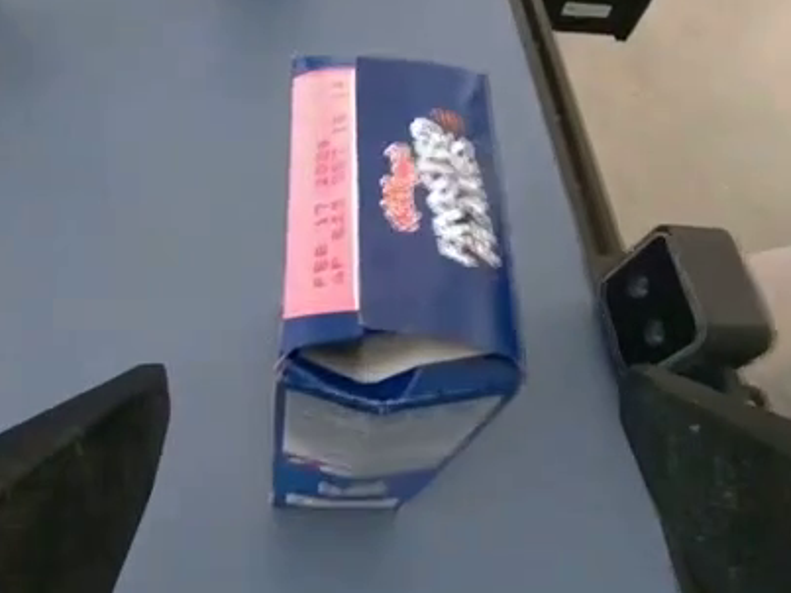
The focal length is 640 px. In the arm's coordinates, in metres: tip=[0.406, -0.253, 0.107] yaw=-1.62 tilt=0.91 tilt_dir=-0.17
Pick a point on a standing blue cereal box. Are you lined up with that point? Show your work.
Standing blue cereal box: pixel (393, 266)
Spot straight below the gripper: (399, 391)
Gap right in the picture ≈ -0.004 m
Gap up in the picture ≈ 0.015 m
Picture right, in the arm's axes = (cos(yaw), sin(yaw)) = (cos(-1.62), sin(-1.62)) = (-0.049, -0.999)
Picture up, in the arm's axes = (-sin(yaw), cos(yaw)) = (0.999, -0.049)
Move = gap right × picture right + gap up × picture up = -0.004 × (-0.049, -0.999) + 0.015 × (0.999, -0.049) = (0.015, 0.003) m
New position = tip + move = (0.406, -0.253) + (0.015, 0.003) = (0.421, -0.250) m
Length of the move = √(0.015² + 0.003²) = 0.015 m
Lined up (within 0.02 m)? 0.015 < 0.02, so yes
